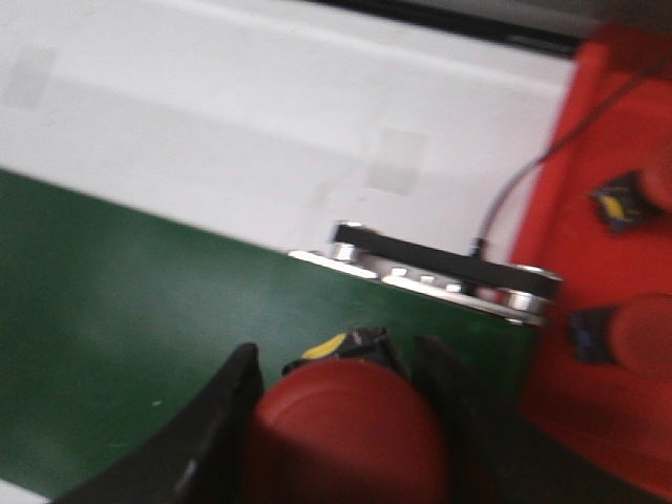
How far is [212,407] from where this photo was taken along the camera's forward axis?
0.084 m

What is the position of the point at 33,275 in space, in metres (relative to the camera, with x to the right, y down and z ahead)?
(-0.160, 0.019, 0.278)

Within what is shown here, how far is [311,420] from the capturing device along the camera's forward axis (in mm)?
85

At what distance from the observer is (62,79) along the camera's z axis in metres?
0.372

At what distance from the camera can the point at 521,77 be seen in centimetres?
32.2

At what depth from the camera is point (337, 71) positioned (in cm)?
34.2

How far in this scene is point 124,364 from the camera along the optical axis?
0.868ft

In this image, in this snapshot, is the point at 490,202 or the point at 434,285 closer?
the point at 434,285

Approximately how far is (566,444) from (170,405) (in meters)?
0.208

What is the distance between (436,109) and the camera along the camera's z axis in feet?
1.077

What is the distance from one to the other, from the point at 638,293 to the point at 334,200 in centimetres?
18.3

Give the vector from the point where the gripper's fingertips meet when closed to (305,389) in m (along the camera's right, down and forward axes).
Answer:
(-0.008, -0.007, -0.029)

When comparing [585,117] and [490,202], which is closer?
[585,117]

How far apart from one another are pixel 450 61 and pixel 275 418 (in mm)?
296

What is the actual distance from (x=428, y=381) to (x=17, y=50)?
1.355ft

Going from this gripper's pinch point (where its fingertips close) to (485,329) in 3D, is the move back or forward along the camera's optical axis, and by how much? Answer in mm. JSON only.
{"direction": "forward", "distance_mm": 122}

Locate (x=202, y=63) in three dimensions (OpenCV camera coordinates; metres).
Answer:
(-0.090, -0.121, 0.358)

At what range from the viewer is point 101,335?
0.268 m

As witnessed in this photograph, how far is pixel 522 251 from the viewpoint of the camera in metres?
0.277

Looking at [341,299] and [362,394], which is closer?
[362,394]

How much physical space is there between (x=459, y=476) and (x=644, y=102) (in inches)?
11.87

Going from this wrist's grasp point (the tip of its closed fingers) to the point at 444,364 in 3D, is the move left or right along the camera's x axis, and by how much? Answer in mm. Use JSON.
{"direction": "right", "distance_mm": 18}

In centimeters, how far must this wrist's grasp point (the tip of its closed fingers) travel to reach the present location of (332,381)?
3.0

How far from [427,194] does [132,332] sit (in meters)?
0.186

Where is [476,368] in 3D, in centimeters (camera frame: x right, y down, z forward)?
(6.6, 5.9, 23.8)

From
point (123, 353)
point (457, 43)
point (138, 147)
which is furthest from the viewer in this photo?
point (138, 147)

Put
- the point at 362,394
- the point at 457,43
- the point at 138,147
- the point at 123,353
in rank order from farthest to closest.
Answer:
the point at 138,147, the point at 457,43, the point at 123,353, the point at 362,394
